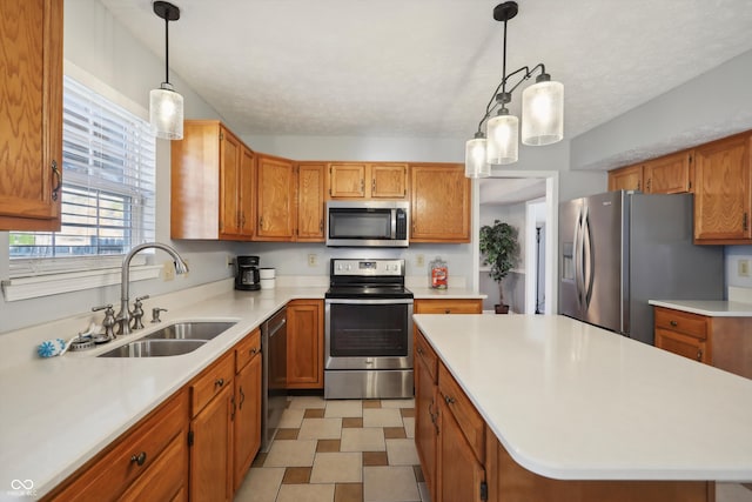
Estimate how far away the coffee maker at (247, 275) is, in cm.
325.4
